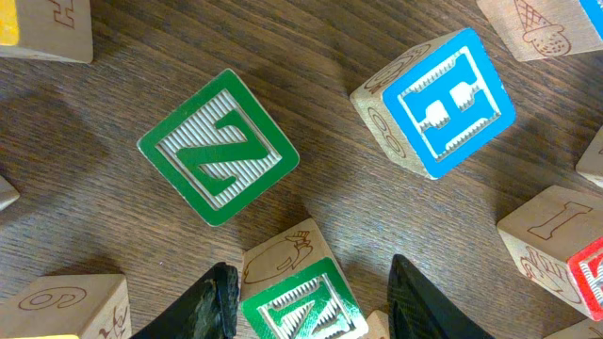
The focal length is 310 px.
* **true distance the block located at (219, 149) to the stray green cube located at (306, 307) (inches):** 2
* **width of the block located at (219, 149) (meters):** 0.03
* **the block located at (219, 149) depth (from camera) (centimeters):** 8
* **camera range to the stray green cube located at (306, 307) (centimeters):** 8
